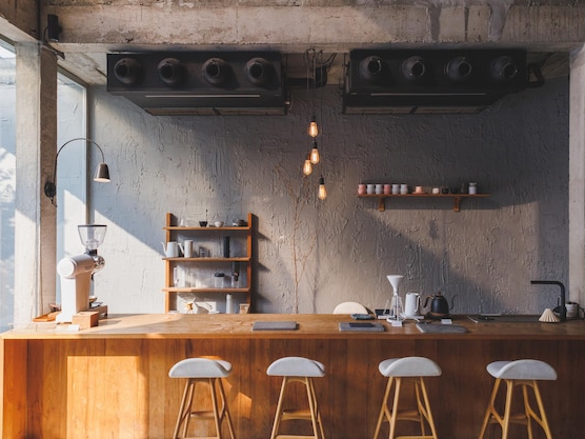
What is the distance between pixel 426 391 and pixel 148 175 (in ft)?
12.9

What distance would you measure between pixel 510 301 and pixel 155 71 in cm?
459

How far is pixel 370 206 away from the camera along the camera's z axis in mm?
5296

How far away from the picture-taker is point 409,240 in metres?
5.28

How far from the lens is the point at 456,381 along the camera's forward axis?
3279 millimetres

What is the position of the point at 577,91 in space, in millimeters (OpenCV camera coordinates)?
(2419, -1091, 3690)

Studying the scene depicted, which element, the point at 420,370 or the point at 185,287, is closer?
the point at 420,370

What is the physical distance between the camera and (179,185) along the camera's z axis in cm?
540

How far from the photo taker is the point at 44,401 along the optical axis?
336cm

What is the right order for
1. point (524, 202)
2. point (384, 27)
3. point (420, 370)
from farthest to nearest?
1. point (524, 202)
2. point (384, 27)
3. point (420, 370)

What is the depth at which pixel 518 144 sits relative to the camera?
17.2ft

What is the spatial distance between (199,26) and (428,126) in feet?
9.56

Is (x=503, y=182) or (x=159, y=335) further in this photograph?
(x=503, y=182)

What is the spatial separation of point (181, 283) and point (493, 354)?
11.6 ft

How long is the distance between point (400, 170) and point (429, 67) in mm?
1727

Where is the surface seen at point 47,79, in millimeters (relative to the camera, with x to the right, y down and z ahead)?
(-2048, -1172, 3788)

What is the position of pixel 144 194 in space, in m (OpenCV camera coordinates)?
(-1.78, -0.30, 5.43)

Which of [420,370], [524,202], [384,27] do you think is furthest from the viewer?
[524,202]

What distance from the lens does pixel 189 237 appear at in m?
5.38

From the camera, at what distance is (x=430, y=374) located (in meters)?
2.76

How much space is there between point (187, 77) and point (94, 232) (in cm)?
151

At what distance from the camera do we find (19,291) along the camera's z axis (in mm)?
3656
